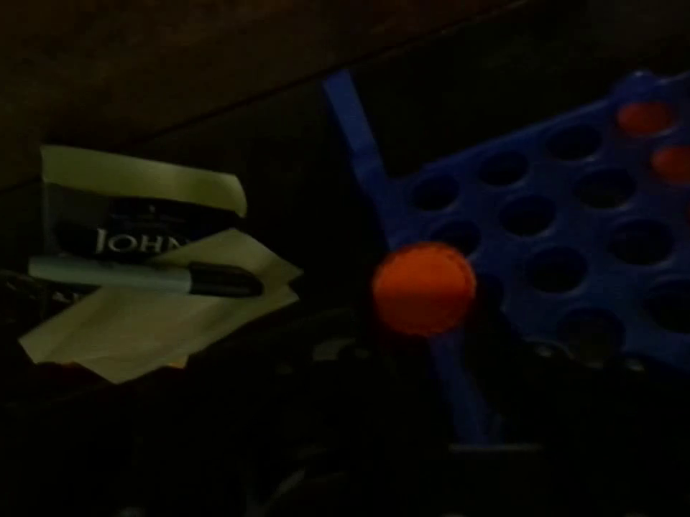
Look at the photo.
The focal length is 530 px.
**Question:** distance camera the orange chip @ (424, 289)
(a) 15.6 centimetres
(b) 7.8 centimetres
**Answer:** (a)

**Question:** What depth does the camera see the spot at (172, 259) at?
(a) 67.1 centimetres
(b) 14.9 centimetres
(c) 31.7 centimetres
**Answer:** (c)

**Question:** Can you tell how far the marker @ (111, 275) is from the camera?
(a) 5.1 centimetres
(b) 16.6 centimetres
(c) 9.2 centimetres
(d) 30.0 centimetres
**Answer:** (d)

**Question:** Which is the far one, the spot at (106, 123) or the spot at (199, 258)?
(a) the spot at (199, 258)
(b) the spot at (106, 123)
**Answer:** (a)

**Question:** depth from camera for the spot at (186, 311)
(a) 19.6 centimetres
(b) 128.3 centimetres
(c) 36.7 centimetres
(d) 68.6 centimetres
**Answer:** (c)

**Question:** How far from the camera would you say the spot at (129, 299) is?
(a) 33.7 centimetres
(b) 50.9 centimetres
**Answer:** (a)

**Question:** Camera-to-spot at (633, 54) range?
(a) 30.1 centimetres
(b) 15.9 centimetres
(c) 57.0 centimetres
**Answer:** (a)

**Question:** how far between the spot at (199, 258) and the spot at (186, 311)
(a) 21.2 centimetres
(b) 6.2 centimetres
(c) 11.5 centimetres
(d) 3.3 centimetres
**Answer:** (b)

